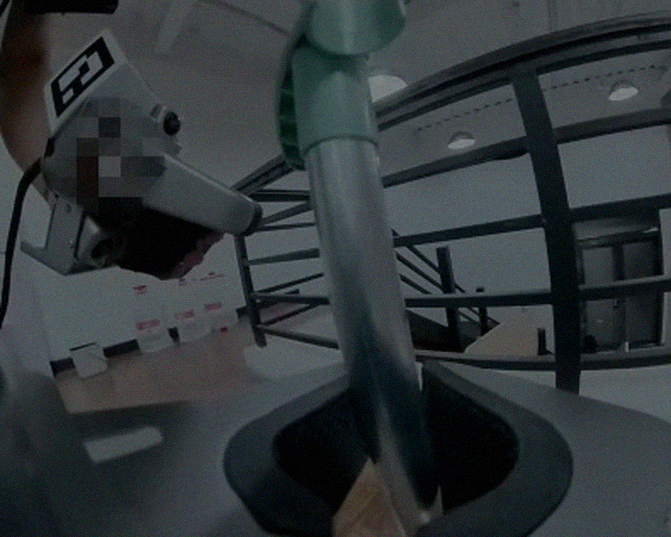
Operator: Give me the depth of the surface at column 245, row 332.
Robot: 7.1 feet
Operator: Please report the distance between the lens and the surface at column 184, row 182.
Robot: 0.5 feet
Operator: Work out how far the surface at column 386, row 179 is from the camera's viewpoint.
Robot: 2.1 feet
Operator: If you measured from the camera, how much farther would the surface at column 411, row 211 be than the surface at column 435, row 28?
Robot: 10.0 feet
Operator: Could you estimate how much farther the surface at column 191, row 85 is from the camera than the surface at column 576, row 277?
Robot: 5.9 feet
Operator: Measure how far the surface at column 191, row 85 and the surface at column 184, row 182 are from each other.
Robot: 9.9 feet
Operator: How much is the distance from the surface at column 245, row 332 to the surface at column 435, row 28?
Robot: 12.2 feet
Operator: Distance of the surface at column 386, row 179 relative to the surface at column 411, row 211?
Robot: 15.6 feet
